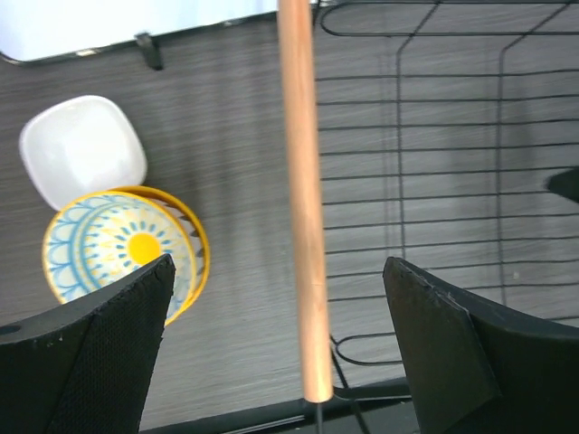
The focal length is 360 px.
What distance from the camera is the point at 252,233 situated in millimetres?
395

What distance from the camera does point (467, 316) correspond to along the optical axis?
0.08m

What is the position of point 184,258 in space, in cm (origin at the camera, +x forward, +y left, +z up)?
(30.5, 9.1, -3.4)

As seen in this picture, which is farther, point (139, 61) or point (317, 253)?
point (139, 61)

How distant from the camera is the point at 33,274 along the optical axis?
37.6cm

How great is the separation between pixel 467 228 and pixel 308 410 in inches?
11.26

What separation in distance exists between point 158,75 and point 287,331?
0.31 m

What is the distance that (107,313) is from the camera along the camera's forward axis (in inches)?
3.60

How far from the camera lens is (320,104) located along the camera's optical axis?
1.285 feet

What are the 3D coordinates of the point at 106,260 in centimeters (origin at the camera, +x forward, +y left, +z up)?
(31.8, 16.6, -3.8)

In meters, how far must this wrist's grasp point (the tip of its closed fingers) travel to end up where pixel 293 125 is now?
0.08

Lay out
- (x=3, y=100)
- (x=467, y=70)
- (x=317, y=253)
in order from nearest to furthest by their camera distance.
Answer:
(x=317, y=253) → (x=3, y=100) → (x=467, y=70)

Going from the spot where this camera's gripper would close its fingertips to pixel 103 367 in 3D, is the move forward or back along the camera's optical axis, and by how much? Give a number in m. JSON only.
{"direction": "back", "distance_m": 0.060}

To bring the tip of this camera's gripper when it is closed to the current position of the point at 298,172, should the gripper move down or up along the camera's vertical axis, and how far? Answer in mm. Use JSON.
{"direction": "up", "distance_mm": 44}

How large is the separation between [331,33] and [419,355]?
1.207 ft

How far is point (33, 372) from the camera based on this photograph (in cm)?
6.5

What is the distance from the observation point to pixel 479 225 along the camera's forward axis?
0.42 m

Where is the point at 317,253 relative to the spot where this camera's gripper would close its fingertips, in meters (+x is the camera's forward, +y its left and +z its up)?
(0.048, -0.019, -0.001)

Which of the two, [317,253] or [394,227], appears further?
[394,227]

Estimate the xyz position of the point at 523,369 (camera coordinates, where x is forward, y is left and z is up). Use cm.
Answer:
(6.5, -4.3, -2.8)

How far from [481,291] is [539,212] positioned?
4.70 inches

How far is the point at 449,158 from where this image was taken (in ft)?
1.35

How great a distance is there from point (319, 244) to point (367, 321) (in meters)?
0.25

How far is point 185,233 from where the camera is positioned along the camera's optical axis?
0.28m

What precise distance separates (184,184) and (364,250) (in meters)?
0.21

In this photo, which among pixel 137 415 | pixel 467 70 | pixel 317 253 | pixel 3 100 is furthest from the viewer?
pixel 467 70

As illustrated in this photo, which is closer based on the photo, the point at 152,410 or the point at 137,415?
the point at 137,415
